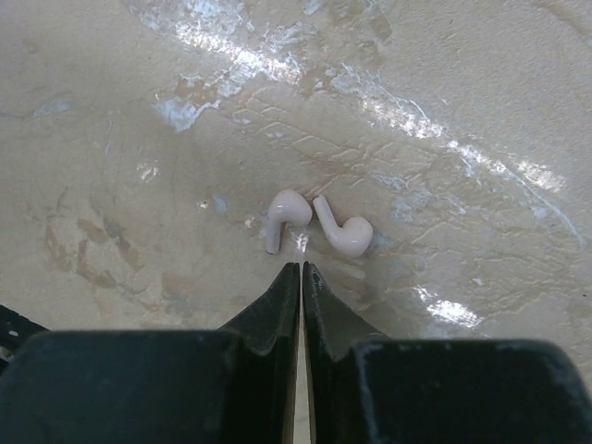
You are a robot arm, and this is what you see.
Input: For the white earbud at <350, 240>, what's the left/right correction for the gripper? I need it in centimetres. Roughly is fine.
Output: right by 2 cm
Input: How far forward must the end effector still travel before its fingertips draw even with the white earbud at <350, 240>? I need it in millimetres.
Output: 12 mm
